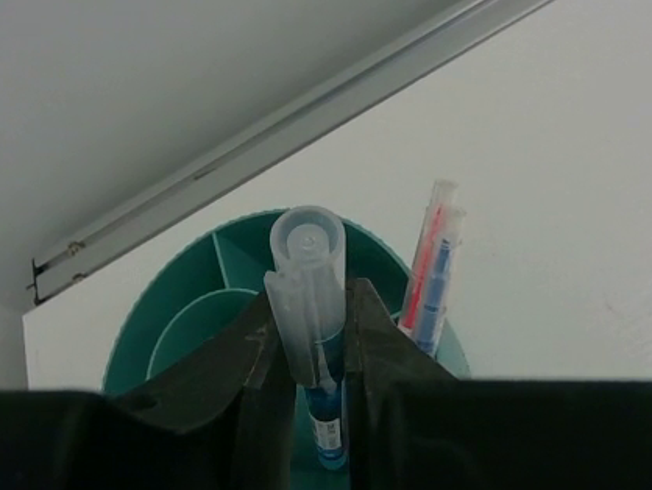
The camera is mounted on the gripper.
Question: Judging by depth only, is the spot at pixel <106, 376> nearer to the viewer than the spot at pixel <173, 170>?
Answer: Yes

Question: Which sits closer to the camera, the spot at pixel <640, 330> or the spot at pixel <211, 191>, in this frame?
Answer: The spot at pixel <640, 330>

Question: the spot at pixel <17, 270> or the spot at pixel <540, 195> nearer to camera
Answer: The spot at pixel <540, 195>

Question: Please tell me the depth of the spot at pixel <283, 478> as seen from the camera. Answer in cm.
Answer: 11.4 cm

